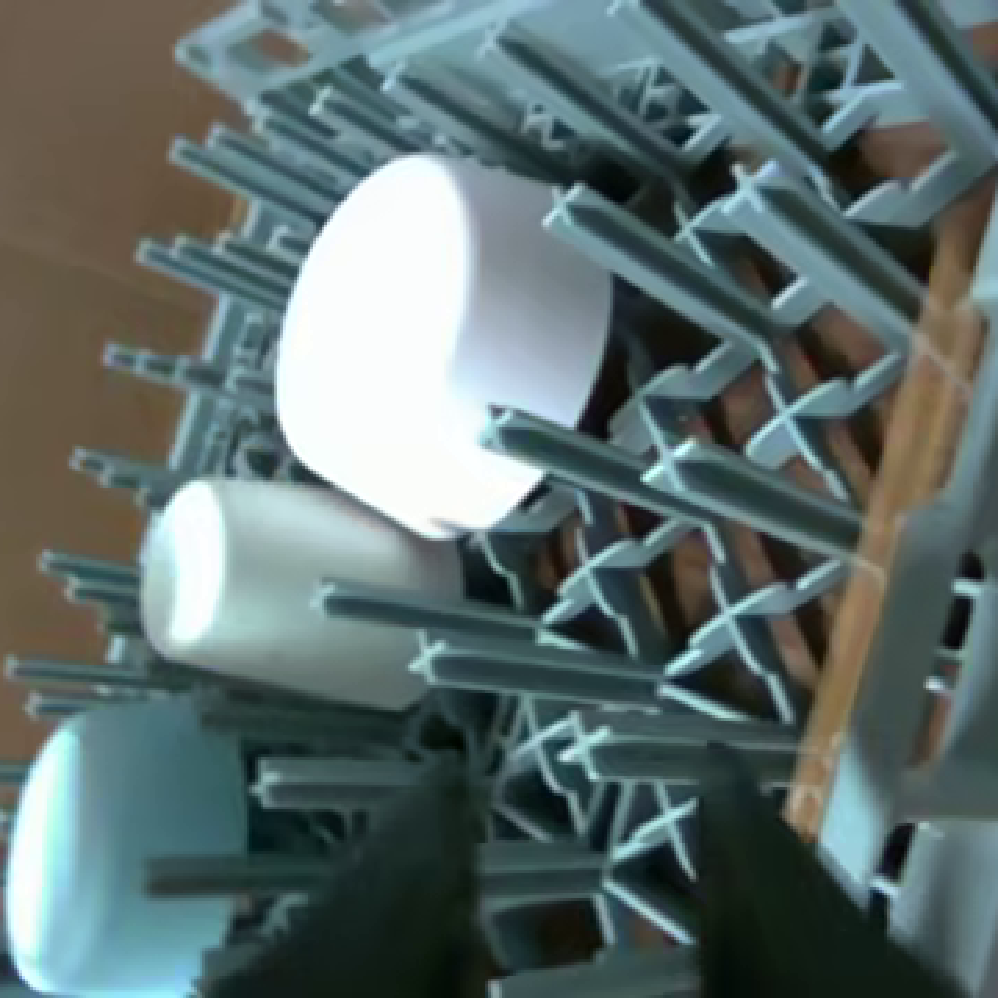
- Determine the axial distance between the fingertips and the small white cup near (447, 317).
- About 6 inches along the axis.
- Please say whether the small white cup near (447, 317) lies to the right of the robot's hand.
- no
